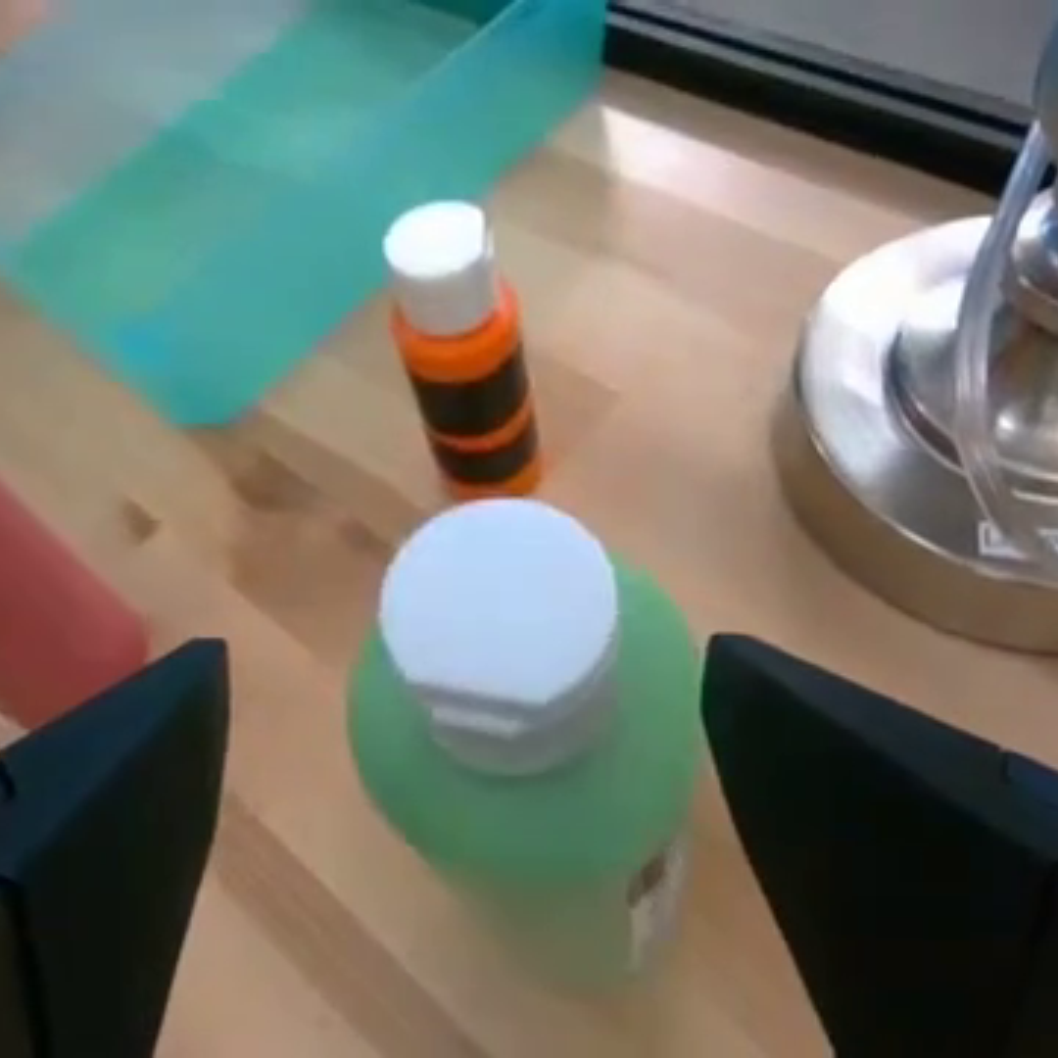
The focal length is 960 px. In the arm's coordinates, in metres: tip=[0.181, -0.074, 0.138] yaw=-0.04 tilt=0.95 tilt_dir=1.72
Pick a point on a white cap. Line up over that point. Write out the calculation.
White cap: at (501, 603)
Spot straight below the gripper: (492, 680)
Gap right in the picture ≈ 0.003 m
Gap up in the picture ≈ 0.008 m
Picture right, in the arm's axes = (cos(yaw), sin(yaw)) = (cos(-0.04), sin(-0.04)) = (0.999, -0.040)
Picture up, in the arm's axes = (-sin(yaw), cos(yaw)) = (0.040, 0.999)
Move = gap right × picture right + gap up × picture up = 0.003 × (0.999, -0.040) + 0.008 × (0.040, 0.999) = (0.003, 0.008) m
Target = tip + move = (0.181, -0.074) + (0.003, 0.008) = (0.184, -0.066) m
Length of the move = √(0.003² + 0.008²) = 0.009 m
Lined up to begin with (within 0.02 m)? 0.009 < 0.02, so yes
